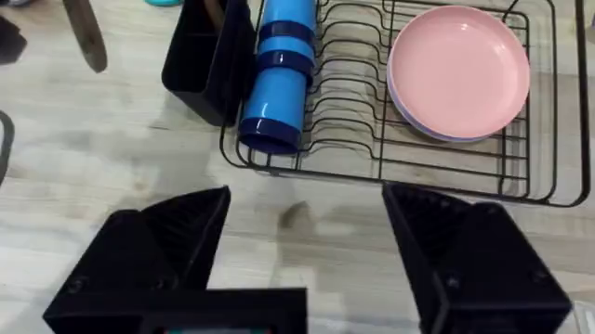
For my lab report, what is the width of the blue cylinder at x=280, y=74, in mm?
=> Roughly 69 mm
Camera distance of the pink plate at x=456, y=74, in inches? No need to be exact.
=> Roughly 18 in
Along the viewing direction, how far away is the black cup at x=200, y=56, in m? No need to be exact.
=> Roughly 0.41 m
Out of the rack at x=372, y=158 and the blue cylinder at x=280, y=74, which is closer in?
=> The blue cylinder
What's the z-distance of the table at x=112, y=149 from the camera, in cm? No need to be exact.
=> Roughly 48 cm
